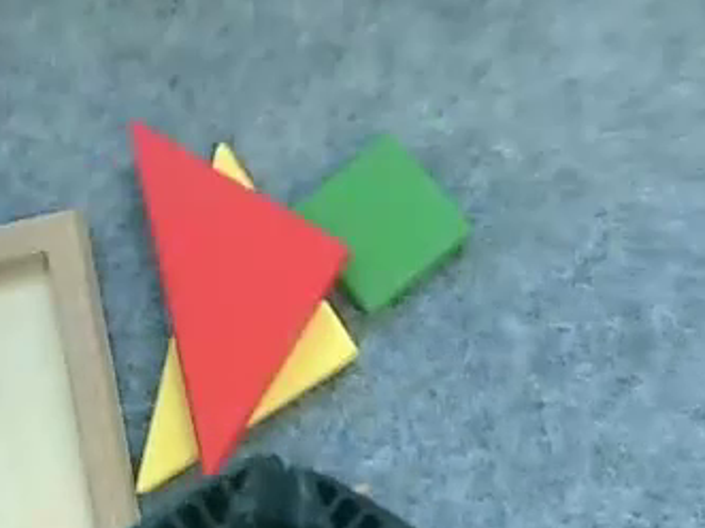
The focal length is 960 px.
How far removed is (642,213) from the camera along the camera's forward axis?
0.25 m

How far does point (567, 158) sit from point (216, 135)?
0.10m

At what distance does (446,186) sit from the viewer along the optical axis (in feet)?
0.85

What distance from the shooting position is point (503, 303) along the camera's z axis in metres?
0.25

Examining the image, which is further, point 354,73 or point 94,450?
point 354,73

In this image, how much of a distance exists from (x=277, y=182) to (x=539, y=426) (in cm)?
9.6

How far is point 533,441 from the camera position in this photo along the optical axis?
246 millimetres

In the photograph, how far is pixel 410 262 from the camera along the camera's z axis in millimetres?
249

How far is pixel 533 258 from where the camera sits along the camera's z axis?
254 millimetres

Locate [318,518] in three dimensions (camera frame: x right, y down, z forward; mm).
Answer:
(-4, 30, 112)

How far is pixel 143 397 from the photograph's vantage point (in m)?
0.26

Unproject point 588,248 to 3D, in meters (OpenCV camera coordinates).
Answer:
(0.062, -0.004, 0.253)

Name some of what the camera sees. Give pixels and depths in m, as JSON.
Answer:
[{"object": "red triangle", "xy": [239, 284], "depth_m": 0.242}, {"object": "green square", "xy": [380, 220], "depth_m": 0.251}]

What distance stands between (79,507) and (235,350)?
0.06 metres

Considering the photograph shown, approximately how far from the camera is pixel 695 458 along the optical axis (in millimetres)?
241

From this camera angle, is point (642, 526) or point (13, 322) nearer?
point (642, 526)

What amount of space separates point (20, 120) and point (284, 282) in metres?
0.10
